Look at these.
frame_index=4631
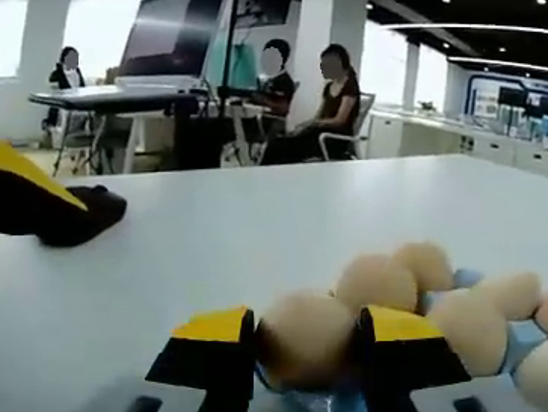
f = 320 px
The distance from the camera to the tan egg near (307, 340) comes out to ten centimetres.
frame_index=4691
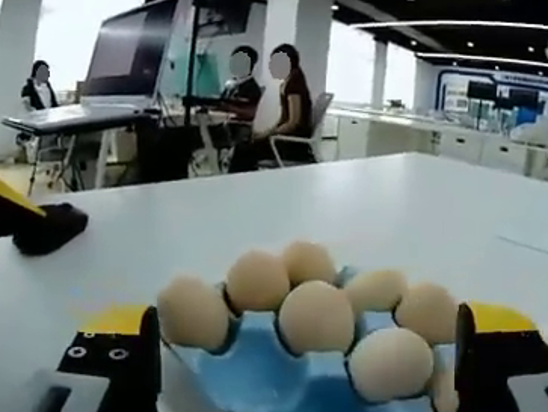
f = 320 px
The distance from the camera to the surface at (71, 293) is twenty-two centimetres.
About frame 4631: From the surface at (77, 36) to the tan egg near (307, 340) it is four hundred eighty-six centimetres.
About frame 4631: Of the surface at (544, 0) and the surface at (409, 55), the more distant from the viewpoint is the surface at (409, 55).
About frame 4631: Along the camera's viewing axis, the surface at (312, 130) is two hundred twenty-five centimetres out.
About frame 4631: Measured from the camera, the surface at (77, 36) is three hundred thirty-six centimetres away.
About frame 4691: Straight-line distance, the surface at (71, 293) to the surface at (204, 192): thirty-one centimetres.
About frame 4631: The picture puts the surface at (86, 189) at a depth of twenty-seven centimetres.
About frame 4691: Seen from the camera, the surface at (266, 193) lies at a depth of fifty-three centimetres.
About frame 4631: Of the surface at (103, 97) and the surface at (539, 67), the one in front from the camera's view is the surface at (103, 97).
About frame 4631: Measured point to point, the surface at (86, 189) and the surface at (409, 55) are six hundred twenty-two centimetres apart.
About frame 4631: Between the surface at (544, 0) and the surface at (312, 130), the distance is four hundred four centimetres.
